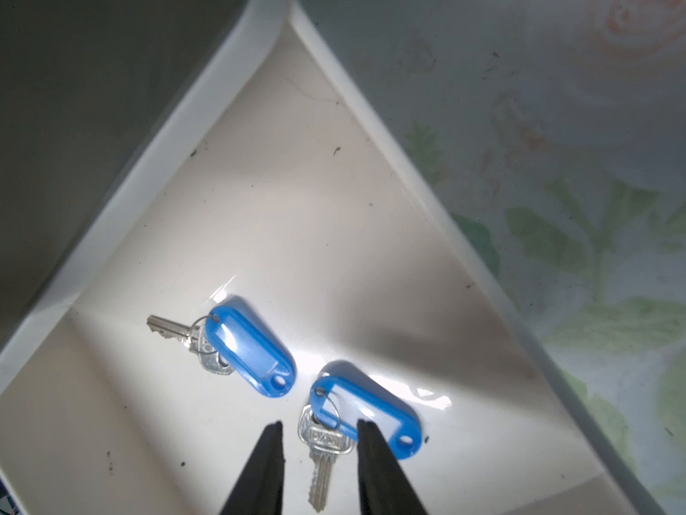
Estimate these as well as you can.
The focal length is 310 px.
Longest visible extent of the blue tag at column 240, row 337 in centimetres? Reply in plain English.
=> Around 4.9 centimeters, longest side.
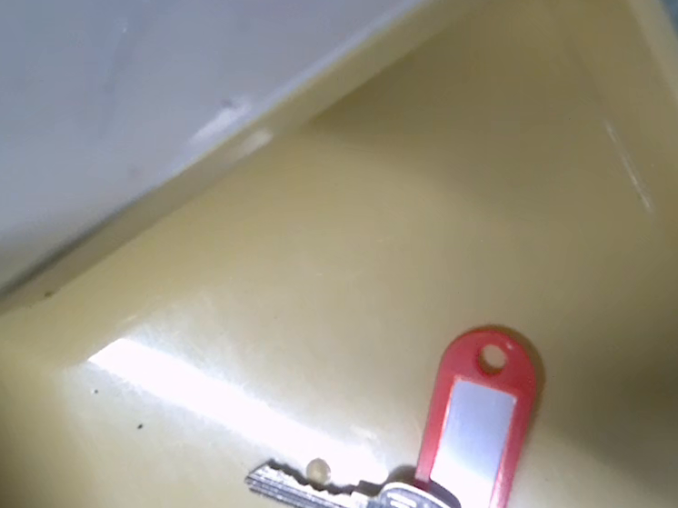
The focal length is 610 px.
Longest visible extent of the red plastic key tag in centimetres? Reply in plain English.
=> Around 4.0 centimeters, longest side.
